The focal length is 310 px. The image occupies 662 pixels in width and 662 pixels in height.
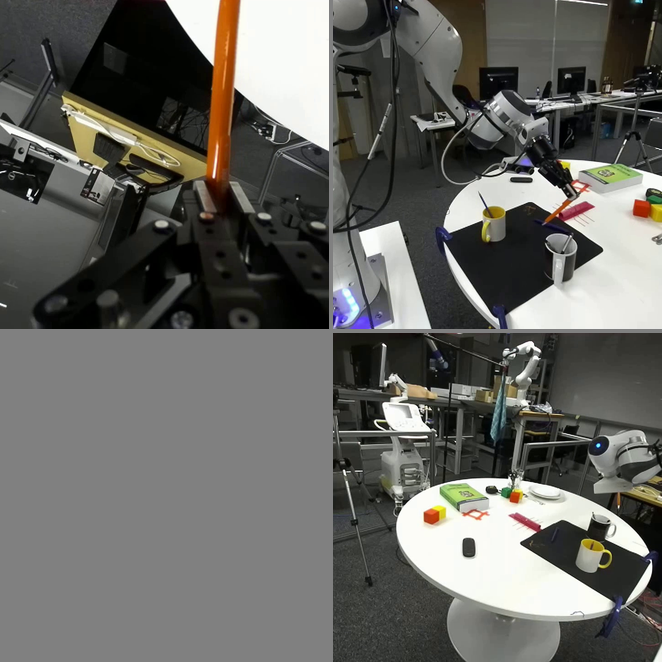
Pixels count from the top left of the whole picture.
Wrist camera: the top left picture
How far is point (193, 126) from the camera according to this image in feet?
7.852

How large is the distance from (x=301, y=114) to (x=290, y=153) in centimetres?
216.7

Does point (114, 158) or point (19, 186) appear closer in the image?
point (114, 158)

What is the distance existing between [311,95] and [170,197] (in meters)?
3.519

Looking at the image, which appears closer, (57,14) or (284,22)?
(284,22)

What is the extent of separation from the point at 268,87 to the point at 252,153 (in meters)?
2.480

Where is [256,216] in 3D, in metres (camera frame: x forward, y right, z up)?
(0.129, 0.038, -0.021)

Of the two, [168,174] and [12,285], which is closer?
[168,174]

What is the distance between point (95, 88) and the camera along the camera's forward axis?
1.350 metres

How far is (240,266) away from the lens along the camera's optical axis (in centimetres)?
9.2

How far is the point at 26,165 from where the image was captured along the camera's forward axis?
2.433 m

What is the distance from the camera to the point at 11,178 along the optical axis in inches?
94.62

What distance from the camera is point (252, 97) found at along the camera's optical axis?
586mm

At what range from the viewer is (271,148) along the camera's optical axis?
266.8 cm

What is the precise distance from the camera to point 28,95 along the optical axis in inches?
142.36

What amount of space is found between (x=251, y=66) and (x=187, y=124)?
6.225ft

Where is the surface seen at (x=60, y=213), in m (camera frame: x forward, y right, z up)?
(3.583, -1.202, -0.563)
